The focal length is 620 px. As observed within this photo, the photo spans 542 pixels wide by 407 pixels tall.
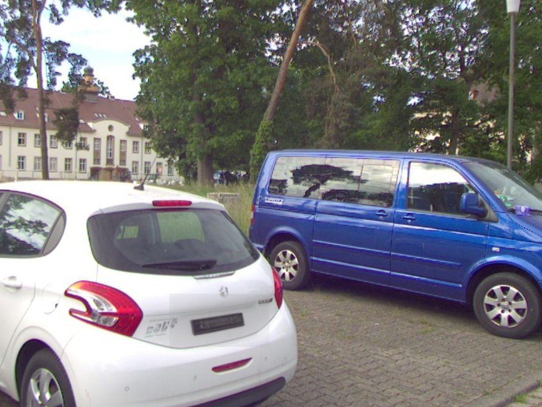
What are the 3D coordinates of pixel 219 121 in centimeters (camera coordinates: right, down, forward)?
(-382, -572, 4482)

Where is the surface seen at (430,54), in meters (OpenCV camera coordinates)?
(11.82, -10.78, 48.26)

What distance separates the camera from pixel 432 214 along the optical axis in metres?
7.54

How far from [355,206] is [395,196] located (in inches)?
22.5

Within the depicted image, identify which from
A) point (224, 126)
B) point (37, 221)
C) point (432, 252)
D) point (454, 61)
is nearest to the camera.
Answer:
point (37, 221)

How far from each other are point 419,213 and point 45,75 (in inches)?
1830

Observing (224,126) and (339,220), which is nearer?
(339,220)

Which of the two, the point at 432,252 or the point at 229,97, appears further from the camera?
the point at 229,97

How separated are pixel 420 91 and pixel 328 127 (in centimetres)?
969

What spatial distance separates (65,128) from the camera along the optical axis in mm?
47105

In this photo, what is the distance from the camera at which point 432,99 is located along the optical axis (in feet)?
153

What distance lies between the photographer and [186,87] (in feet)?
142

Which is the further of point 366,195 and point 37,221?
point 366,195

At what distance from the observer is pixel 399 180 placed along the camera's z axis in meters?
7.85

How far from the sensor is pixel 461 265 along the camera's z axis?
287 inches

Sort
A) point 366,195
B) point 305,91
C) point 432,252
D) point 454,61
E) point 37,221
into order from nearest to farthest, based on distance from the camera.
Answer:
point 37,221 → point 432,252 → point 366,195 → point 305,91 → point 454,61

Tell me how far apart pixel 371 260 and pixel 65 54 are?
45.0 m

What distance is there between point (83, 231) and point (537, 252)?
5.11 meters

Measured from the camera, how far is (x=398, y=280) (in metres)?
7.81

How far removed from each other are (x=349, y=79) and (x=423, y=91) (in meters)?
10.8

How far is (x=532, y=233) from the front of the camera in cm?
687

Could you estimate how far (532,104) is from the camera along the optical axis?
156 feet

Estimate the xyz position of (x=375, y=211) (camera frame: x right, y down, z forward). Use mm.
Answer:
(1278, 98, 8005)
